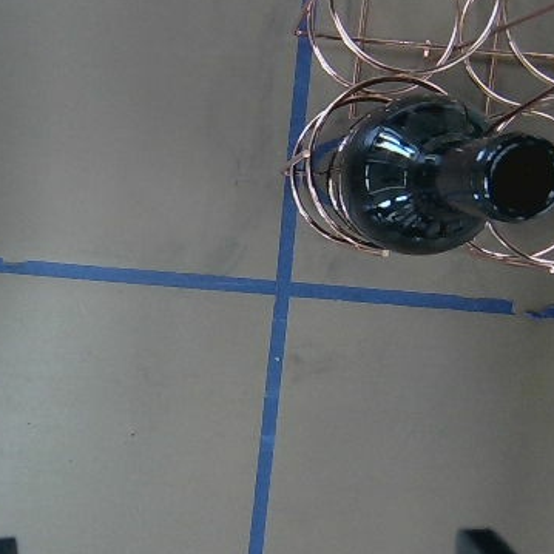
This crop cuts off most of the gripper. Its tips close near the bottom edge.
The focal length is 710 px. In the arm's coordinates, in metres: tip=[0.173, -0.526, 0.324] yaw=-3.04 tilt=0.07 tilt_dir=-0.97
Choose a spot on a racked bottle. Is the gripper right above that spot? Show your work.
Racked bottle: pixel (401, 178)
Where the gripper would land: (214, 356)
Offset right in the image ≈ 0.077 m
Offset up in the image ≈ 0.098 m
Image right, in the arm's axes = (cos(yaw), sin(yaw)) = (cos(-3.04), sin(-3.04)) = (-0.995, -0.101)
Image up, in the arm's axes = (-sin(yaw), cos(yaw)) = (0.101, -0.995)
Move = offset right * image right + offset up * image up = 0.077 * (-0.995, -0.101) + 0.098 * (0.101, -0.995) = (-0.067, -0.105) m
Target = tip + move = (0.173, -0.526) + (-0.067, -0.105) = (0.106, -0.631) m
Length of the move = sqrt((-0.067)^2 + (-0.105)^2) = 0.125 m
Lined up (within 0.02 m)? 0.125 >= 0.02, so no
